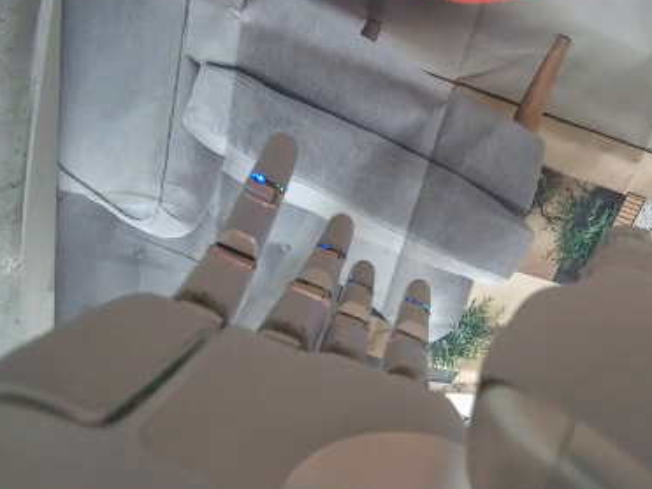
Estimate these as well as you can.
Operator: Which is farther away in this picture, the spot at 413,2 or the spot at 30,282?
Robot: the spot at 30,282
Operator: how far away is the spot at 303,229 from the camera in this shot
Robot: 527 mm
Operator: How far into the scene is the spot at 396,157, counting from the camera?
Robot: 475 mm
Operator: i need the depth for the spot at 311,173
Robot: 500 mm
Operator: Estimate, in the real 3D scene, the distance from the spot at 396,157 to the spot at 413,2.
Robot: 154 mm
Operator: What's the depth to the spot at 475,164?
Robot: 450 mm
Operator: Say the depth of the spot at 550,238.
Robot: 447 mm
